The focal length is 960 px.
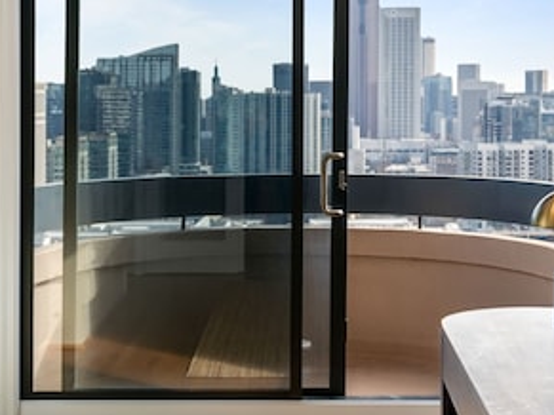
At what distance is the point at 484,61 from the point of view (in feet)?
15.2

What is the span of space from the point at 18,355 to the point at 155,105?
3.97 feet

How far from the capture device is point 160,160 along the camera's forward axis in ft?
13.8

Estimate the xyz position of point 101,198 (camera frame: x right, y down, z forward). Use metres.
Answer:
(-0.76, -0.04, 4.22)

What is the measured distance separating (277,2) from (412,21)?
85 centimetres

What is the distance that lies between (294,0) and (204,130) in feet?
2.22

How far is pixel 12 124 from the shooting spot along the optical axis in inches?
161

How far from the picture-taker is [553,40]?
4.43m

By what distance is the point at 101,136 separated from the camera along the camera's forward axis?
4201 millimetres

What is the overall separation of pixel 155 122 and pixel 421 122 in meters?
1.34

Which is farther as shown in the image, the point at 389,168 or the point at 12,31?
the point at 389,168

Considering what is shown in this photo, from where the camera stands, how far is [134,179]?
4.21 m

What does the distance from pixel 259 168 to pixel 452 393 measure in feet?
6.11

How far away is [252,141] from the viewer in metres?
4.18

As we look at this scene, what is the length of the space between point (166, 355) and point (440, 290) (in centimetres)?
163

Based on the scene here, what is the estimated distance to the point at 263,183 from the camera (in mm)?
4193

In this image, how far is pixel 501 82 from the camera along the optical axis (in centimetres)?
459

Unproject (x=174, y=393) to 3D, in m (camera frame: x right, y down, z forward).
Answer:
(-0.44, 0.80, 4.25)

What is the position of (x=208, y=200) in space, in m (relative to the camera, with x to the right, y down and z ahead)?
(-0.30, -0.03, 4.21)
